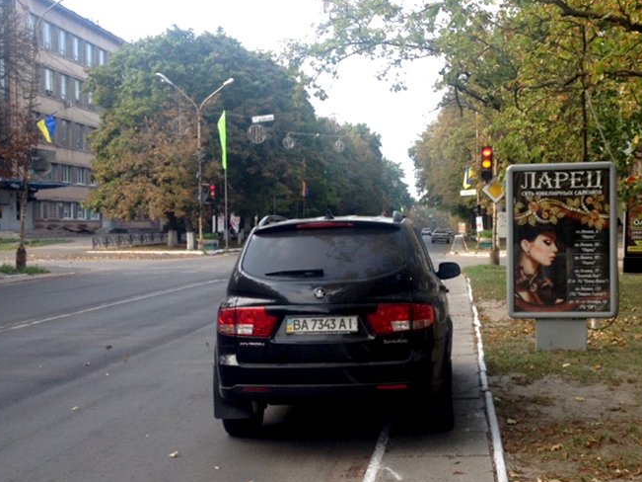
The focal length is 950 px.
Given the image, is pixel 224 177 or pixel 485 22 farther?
pixel 224 177

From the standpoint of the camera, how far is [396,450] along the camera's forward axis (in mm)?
7186

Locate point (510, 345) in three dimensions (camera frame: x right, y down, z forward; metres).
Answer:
(2.58, 1.41, 12.87)

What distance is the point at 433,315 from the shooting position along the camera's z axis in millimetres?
7223

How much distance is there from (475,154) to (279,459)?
3174 centimetres

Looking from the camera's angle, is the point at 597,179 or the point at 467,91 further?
the point at 467,91

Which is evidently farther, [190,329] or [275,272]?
[190,329]

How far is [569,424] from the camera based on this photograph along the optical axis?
7806mm

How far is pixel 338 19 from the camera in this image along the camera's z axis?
21.3 m

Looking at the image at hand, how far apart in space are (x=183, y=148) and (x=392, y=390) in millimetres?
52087

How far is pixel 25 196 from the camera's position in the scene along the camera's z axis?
108 ft

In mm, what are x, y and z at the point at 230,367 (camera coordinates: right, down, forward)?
(-688, 963, 7250)

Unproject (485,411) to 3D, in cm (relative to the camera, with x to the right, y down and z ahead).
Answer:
(147, 152, 842)

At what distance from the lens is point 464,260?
45328 mm

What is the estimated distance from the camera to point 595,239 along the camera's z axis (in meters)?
11.3

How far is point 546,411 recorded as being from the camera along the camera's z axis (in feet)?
27.6

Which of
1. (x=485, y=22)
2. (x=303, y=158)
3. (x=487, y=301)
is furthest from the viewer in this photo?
(x=303, y=158)

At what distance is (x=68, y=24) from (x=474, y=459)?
78664 millimetres

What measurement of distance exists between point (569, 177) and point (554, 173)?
0.61 ft

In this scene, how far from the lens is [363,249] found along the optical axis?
24.3 ft

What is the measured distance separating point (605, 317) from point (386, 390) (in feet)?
17.0

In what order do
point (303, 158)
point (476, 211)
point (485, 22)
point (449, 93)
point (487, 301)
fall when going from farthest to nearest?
point (303, 158), point (476, 211), point (449, 93), point (487, 301), point (485, 22)

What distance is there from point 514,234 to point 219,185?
52467 millimetres
